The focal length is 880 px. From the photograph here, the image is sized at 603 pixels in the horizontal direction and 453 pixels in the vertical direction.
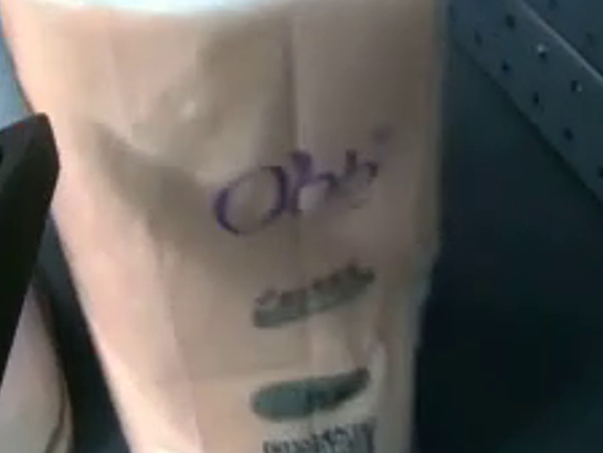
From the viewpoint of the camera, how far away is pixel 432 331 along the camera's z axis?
300 mm

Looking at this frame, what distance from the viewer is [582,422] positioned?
274 millimetres

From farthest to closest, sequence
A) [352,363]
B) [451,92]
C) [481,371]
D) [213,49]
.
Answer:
[451,92], [481,371], [352,363], [213,49]

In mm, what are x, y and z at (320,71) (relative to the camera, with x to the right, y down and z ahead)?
(3, -23, 126)

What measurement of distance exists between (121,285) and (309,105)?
5.3cm

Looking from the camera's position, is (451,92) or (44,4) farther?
(451,92)

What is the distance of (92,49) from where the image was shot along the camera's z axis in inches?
4.98

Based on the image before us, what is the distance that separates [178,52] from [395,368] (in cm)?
9.7

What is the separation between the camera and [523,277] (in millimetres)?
314

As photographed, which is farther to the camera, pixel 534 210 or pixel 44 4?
pixel 534 210

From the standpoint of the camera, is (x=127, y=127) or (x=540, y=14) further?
(x=540, y=14)

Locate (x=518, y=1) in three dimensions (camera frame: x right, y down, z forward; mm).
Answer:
(92, -96, 366)

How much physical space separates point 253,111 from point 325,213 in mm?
27

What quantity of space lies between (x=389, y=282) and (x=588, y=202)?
0.637 feet

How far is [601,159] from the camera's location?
0.33m

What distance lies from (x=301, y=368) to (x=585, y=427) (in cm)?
13.4

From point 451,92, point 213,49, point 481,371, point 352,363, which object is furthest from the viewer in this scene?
point 451,92

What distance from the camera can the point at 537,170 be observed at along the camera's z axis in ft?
1.15

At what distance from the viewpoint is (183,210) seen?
0.470 feet

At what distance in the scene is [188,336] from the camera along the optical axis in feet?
0.55

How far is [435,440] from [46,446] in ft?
0.37

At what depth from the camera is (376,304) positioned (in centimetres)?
17.2

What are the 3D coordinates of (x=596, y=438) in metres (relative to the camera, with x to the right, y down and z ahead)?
(0.090, 0.064, 0.270)
